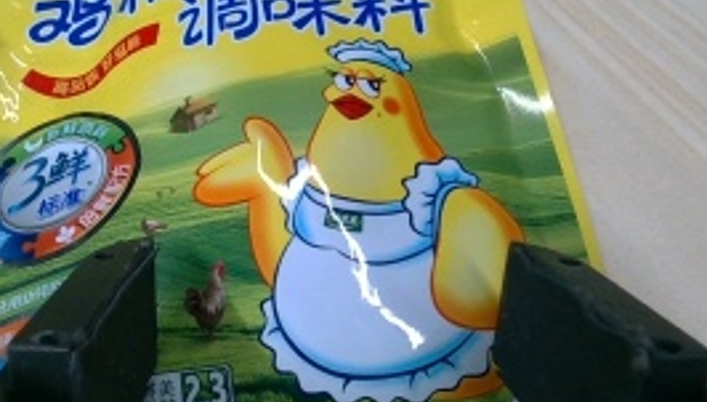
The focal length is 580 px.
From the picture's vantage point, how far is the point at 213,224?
99mm

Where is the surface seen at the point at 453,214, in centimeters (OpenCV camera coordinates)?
(1.9, 0.3, 12.0)

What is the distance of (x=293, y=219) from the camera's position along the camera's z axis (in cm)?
10.7

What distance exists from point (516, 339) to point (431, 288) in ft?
0.05

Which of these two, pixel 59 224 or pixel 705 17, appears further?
pixel 705 17

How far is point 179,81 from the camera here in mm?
130

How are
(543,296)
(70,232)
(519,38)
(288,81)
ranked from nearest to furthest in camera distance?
(543,296) < (70,232) < (288,81) < (519,38)

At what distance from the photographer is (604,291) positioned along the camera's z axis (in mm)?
81

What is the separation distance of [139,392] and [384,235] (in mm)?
58

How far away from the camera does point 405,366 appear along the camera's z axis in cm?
10.9

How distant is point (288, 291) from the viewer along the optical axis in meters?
0.11

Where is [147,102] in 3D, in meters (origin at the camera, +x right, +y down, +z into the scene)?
(-0.047, -0.023, 0.128)

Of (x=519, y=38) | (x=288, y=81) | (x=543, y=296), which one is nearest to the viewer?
(x=543, y=296)

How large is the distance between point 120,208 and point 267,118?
37mm

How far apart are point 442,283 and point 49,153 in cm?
9.3

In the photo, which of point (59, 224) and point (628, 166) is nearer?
point (59, 224)

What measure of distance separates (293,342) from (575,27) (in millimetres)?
110

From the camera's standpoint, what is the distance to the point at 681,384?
0.221 feet

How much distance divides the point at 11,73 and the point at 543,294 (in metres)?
0.13

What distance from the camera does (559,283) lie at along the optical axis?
0.272 ft

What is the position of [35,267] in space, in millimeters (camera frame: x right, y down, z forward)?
(-61, 13, 103)

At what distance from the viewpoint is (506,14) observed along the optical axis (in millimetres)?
154

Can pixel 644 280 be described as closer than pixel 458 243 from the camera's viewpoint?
No
